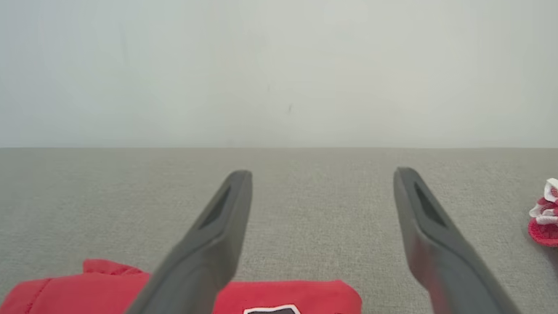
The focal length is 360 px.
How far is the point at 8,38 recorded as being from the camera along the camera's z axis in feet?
2.204

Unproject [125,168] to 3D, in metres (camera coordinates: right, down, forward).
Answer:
(-0.186, 0.015, 0.472)

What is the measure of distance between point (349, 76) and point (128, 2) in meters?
0.366

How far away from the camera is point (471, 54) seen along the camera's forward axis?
0.532m

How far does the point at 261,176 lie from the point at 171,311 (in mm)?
356

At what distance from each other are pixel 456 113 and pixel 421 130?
66mm

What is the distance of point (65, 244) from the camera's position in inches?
13.75

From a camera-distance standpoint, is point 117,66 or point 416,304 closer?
point 416,304

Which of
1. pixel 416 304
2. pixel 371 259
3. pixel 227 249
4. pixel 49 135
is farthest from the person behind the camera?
pixel 49 135

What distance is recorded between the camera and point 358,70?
58.2cm

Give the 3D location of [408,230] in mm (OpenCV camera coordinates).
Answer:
(34, 19, 90)

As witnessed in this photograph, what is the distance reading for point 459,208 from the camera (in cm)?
32.8

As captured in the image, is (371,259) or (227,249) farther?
(371,259)

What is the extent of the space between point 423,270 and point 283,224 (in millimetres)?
262

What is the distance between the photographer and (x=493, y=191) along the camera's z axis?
13.70 inches

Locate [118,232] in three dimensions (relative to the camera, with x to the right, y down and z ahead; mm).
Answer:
(-147, 70, 356)

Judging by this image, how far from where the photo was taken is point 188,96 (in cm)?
66.3

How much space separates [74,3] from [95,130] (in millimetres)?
221

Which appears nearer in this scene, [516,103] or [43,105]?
[516,103]

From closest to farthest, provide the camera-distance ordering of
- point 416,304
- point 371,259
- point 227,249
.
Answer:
point 227,249
point 416,304
point 371,259

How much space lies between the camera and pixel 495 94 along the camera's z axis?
1.806ft

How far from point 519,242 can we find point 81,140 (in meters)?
0.752

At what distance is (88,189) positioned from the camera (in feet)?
1.427
